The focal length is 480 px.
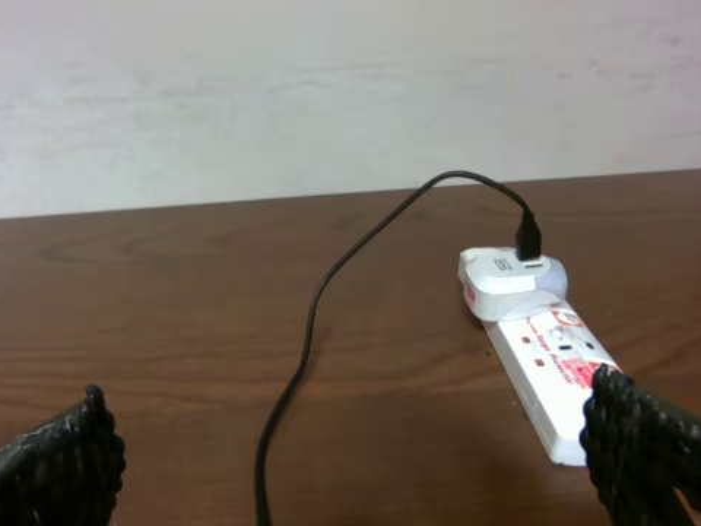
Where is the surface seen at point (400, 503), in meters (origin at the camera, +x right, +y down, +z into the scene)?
(0.027, 0.129, 0.254)

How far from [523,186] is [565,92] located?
0.119 metres

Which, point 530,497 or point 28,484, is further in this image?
point 530,497

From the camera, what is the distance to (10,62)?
0.513m

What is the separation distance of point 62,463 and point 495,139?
597 mm

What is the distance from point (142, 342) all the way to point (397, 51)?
408mm

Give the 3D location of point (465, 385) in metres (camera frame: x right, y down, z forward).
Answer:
(0.078, 0.083, 0.324)

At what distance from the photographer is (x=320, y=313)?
1.318 ft

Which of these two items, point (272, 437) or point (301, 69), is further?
point (301, 69)

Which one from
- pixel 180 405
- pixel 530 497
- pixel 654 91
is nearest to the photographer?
pixel 530 497

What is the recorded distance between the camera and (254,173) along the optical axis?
1.964ft

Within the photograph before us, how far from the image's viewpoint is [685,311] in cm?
38.1

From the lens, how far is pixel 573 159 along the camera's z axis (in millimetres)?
615

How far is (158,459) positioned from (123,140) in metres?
0.420

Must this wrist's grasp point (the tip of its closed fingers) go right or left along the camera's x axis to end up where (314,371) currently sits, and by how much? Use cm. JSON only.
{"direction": "left", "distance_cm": 2.4}

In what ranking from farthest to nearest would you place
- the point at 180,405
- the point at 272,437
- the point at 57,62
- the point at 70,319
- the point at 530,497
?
the point at 57,62, the point at 70,319, the point at 180,405, the point at 272,437, the point at 530,497

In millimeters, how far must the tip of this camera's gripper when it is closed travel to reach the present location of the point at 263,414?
233

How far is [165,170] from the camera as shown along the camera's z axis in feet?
1.928

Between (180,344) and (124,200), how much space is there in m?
0.313

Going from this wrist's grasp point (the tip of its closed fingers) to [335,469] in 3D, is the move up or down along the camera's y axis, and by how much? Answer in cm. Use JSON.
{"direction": "down", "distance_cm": 8.5}

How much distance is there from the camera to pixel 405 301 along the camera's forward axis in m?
0.409

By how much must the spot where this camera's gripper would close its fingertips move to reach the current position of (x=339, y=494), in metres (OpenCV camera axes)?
(-0.004, 0.093, 0.165)

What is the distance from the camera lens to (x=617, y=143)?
60.7cm

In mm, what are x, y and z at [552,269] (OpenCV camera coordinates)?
(142, 5, 336)

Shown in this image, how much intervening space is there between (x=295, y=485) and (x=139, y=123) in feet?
1.533

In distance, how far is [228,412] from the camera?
1.030 feet

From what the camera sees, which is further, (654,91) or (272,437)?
(654,91)
